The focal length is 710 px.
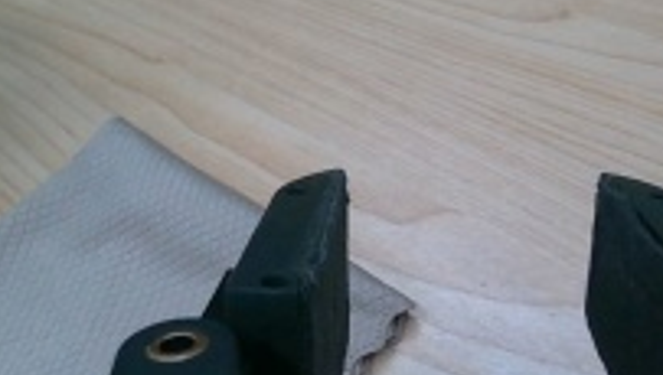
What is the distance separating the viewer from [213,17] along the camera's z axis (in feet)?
0.96

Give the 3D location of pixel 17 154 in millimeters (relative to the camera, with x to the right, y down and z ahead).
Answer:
(-108, -11, 262)

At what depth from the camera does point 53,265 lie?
222 mm

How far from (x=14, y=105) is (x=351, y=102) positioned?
0.426 feet

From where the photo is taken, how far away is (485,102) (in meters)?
0.23

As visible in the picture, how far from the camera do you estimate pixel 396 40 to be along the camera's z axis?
0.26 m

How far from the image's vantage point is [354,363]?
0.18m

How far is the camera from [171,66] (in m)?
0.28

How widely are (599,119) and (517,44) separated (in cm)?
4.6

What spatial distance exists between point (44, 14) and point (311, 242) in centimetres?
27.4

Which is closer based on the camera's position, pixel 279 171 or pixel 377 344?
pixel 377 344

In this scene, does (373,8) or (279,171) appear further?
(373,8)

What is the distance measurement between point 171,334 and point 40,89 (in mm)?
234

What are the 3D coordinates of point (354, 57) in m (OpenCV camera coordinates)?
(0.009, -0.047, 0.258)

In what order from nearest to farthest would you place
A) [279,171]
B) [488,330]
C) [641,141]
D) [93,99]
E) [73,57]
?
[488,330] → [641,141] → [279,171] → [93,99] → [73,57]

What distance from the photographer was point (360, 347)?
181 millimetres

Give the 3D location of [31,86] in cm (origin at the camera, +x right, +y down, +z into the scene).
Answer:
(-11.4, -3.8, 28.7)

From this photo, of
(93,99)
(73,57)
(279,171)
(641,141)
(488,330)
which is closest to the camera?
(488,330)

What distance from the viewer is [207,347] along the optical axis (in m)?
0.07

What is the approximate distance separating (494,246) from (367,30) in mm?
110

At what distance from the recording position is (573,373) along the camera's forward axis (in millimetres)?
164

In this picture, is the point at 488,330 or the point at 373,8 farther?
the point at 373,8

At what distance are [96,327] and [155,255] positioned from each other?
0.084 feet
